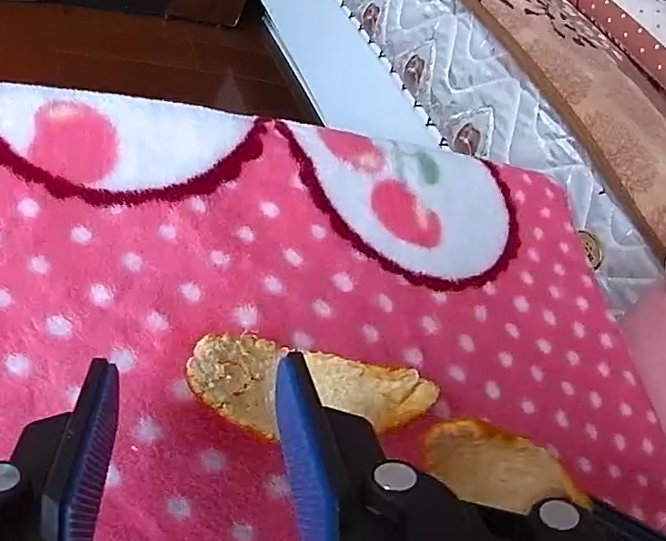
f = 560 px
> Between the surface at x=113, y=142 and the surface at x=607, y=260, how far is it?
~50.9 centimeters.
> How far does the camera sit from the surface at x=149, y=42?
~108.8 centimeters.
> Depth of the surface at x=113, y=142 from the viewer?
~17.2 centimeters.
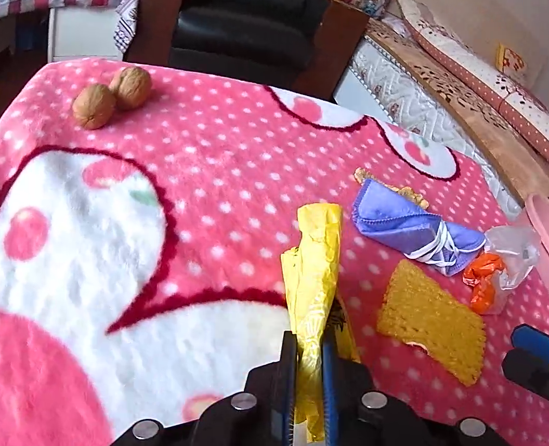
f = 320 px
> Between the snack wrapper @ x=315, y=268 and the pink polka-dot blanket @ x=224, y=164, how far is it?
~12.1 centimeters.
> How far does the camera sit from the pink polka-dot blanket @ x=224, y=164?
~21.4 centimeters.
> Depth of the snack wrapper @ x=315, y=268 from the viewer?
~12.0 centimeters.
